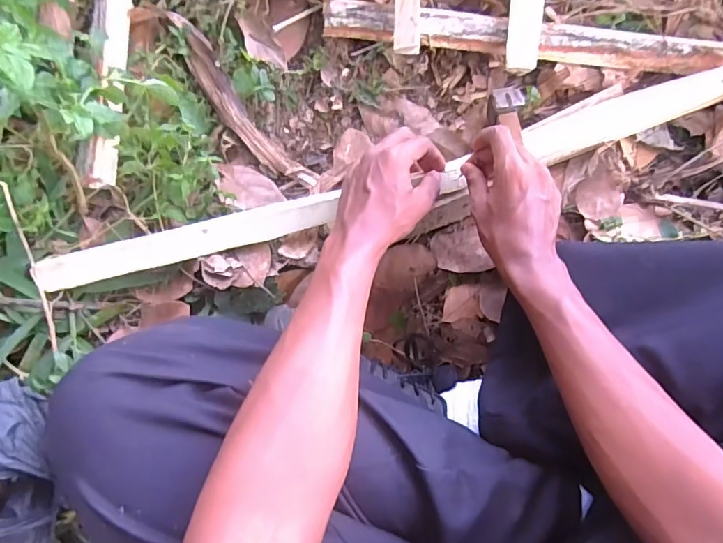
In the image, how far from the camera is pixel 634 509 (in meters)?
0.311

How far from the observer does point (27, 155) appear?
50.9 cm

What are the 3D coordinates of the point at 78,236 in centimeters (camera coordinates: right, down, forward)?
(-29.3, -3.6, 53.2)

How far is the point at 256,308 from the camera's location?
1.706 ft

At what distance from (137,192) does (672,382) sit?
535 millimetres

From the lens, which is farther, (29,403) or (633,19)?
(633,19)

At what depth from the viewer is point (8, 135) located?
507mm

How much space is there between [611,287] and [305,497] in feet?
1.042

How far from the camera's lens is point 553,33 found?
524 millimetres

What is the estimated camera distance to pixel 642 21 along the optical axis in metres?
0.522

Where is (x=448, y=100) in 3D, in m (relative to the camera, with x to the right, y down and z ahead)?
(0.102, -0.199, 0.562)

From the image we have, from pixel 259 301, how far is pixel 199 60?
27.3 centimetres

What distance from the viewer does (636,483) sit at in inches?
12.18

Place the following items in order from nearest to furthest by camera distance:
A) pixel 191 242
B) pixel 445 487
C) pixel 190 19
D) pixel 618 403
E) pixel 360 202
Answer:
pixel 618 403, pixel 445 487, pixel 360 202, pixel 191 242, pixel 190 19

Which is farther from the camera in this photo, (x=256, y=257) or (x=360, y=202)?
(x=256, y=257)

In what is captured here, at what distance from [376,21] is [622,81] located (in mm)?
280

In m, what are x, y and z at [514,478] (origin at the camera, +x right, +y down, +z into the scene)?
(0.129, 0.173, 0.401)

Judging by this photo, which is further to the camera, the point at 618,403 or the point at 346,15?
the point at 346,15

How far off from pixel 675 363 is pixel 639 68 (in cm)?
34.4

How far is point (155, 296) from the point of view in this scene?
20.48 inches

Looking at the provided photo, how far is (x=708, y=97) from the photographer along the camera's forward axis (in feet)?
1.617

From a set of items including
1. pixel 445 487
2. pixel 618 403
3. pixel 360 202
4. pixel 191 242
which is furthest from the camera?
pixel 191 242

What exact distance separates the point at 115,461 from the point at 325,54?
45.5 centimetres
